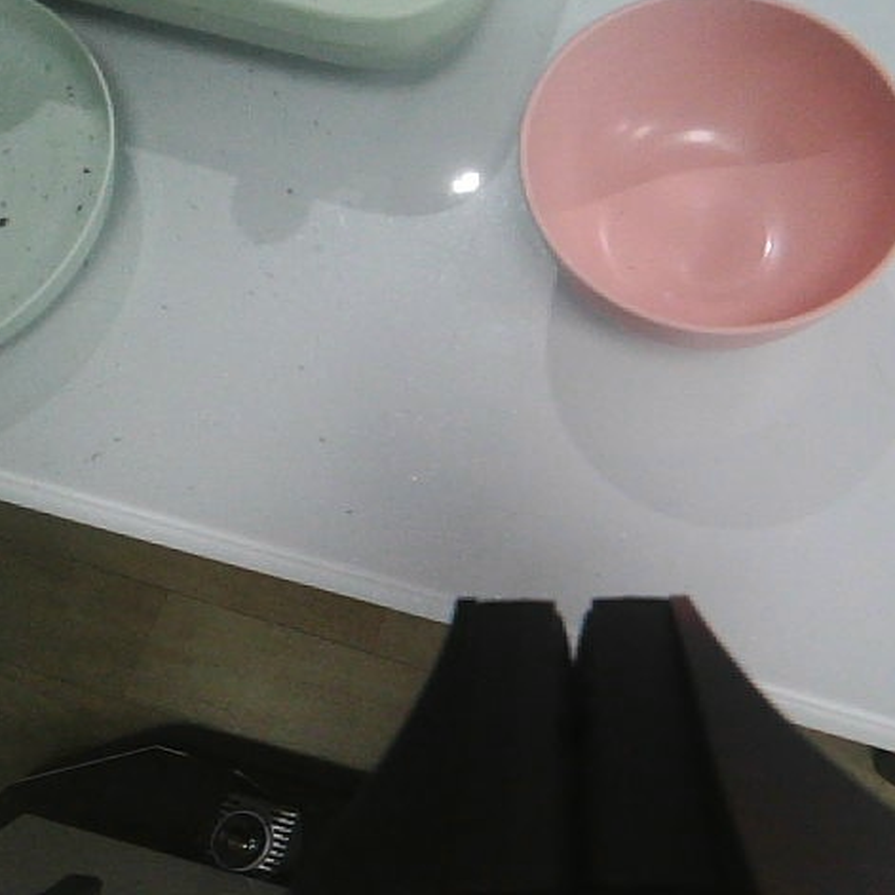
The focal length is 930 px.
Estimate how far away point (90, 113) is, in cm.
38.1
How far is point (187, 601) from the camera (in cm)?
107.2
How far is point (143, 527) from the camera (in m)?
0.332
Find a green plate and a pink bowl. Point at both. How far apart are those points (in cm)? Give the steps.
Green plate: pixel (33, 101), depth ≈ 38.3 cm
Pink bowl: pixel (721, 152), depth ≈ 36.3 cm
Offset across the image ≈ 27.7 cm
Depth offset = 38.3 - 36.3 = 2.0 cm
Distance = sqrt(offset across the image^2 + depth offset^2) = sqrt(27.7^2 + 2.0^2) = 27.8 cm
